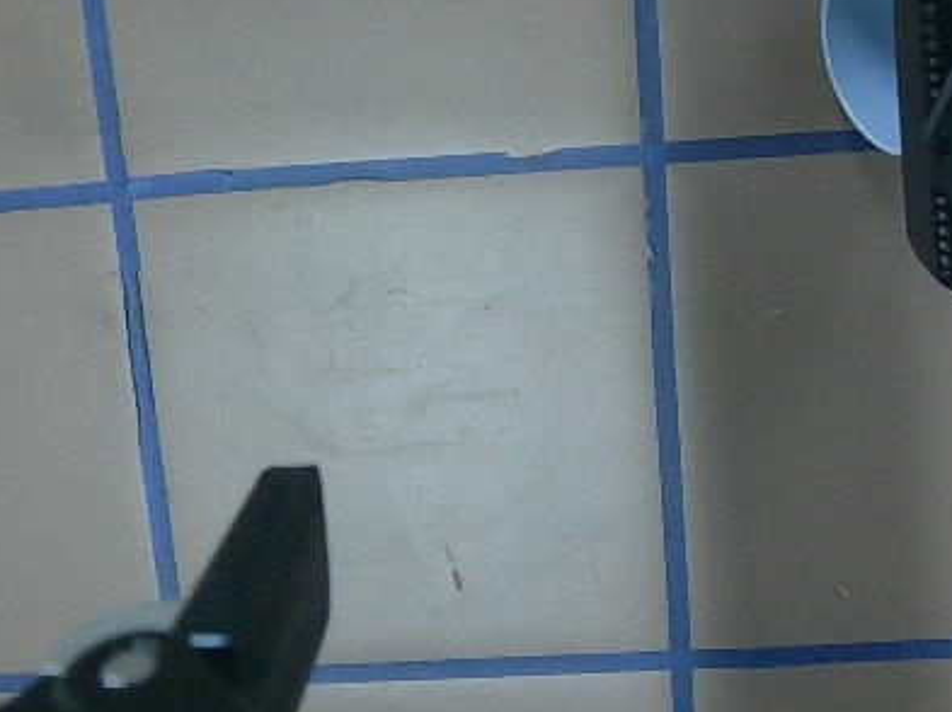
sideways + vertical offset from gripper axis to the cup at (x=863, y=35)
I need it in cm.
right by 9.2 centimetres, up by 4.7 centimetres
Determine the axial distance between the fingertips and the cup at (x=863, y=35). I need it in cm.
30.2 centimetres
